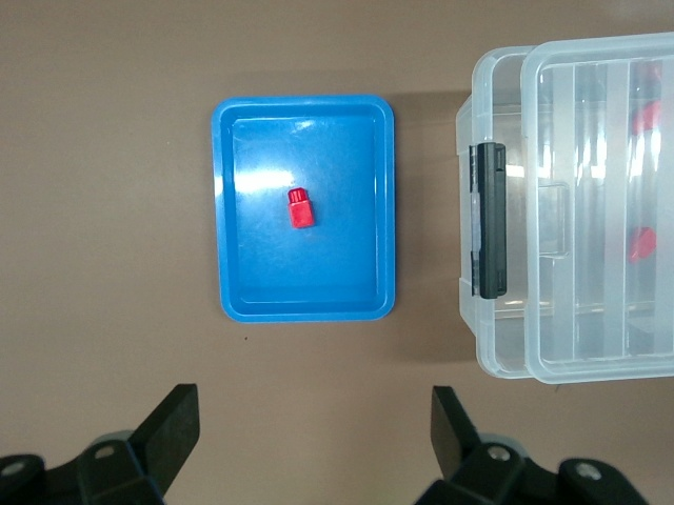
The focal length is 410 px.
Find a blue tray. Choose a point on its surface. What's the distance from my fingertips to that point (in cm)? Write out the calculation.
Where the fingertips would meet: pixel (314, 411), depth: about 16.4 cm
Blue tray: pixel (329, 270), depth: about 64.2 cm
Ahead = object depth - fingertip depth = 64.2 - 16.4 = 47.8 cm
Right of the fingertips: about -0.7 cm
Down from the fingertips: about -4.1 cm
Distance = sqrt(ahead^2 + right^2 + down^2) = sqrt(47.8^2 + (-0.7)^2 + (-4.1)^2) = 48.0 cm
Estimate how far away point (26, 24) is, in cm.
59.1
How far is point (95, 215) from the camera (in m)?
0.625
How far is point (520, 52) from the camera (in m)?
0.446
